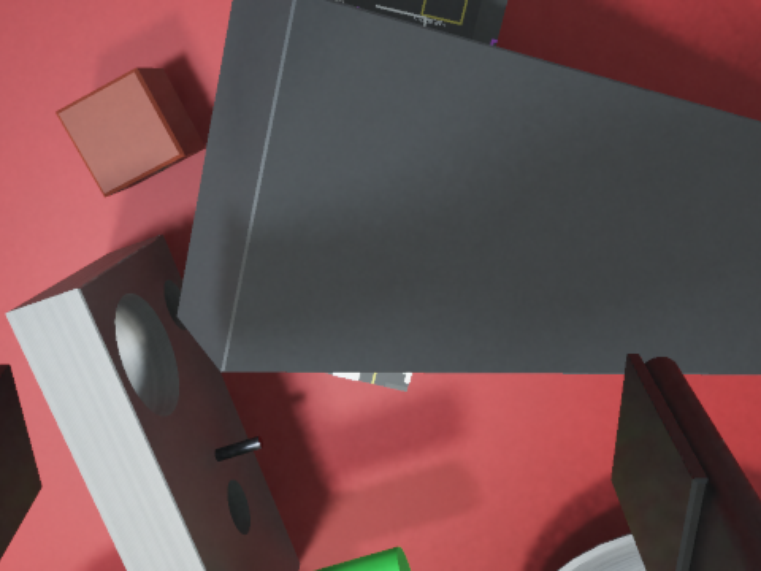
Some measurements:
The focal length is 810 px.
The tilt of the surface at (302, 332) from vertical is 58 deg.
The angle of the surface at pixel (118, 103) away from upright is 90 deg.
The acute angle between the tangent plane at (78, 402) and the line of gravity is 90 deg.
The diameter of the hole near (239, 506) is 1.9 cm.
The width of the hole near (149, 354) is 3.9 cm.
